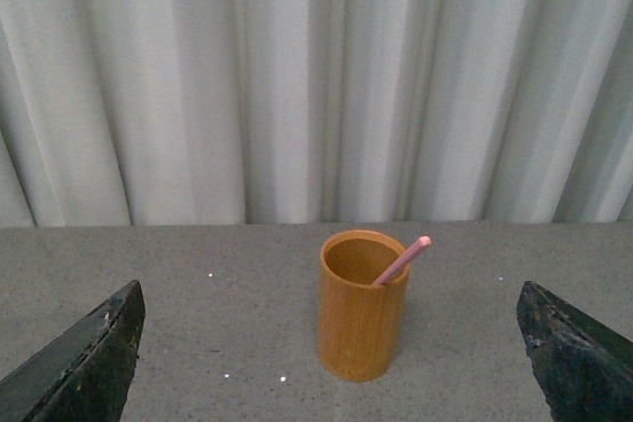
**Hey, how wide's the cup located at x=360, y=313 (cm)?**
7.6

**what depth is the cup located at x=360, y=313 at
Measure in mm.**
398

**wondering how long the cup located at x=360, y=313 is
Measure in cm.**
14.7

